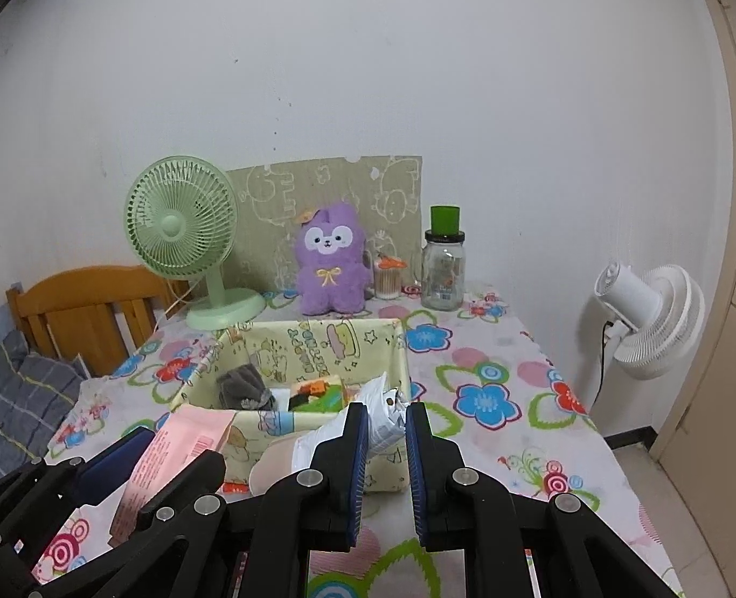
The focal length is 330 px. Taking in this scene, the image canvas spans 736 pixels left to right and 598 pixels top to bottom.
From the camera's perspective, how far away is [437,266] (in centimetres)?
57.5

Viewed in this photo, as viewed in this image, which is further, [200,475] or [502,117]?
[502,117]

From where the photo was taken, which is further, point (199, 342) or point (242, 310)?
point (242, 310)

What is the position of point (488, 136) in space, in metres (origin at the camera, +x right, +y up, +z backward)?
(0.248, 0.350, -0.608)

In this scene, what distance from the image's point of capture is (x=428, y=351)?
0.472 m

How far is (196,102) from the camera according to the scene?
576 mm

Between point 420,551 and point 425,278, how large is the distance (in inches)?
18.33

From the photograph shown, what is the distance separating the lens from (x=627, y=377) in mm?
846

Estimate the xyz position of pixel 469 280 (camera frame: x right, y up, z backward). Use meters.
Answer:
(0.229, 0.043, -0.728)

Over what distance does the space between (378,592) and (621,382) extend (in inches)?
43.10

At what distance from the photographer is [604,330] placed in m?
0.602

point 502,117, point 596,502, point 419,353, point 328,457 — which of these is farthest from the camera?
point 502,117

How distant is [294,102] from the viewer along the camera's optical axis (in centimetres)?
59.1

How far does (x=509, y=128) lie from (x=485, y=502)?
0.731 meters

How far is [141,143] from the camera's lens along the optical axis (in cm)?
60.1

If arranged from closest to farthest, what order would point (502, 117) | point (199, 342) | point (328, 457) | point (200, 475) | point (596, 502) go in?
point (328, 457)
point (200, 475)
point (596, 502)
point (199, 342)
point (502, 117)

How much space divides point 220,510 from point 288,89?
724mm

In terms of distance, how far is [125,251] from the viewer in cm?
69.6

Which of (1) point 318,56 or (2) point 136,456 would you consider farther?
(1) point 318,56

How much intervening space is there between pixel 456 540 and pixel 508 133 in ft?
2.417

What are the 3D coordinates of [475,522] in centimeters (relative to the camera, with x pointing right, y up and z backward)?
(2.2, -4.7, -5.6)

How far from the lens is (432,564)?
18.6 centimetres

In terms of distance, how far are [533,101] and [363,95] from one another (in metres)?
0.365
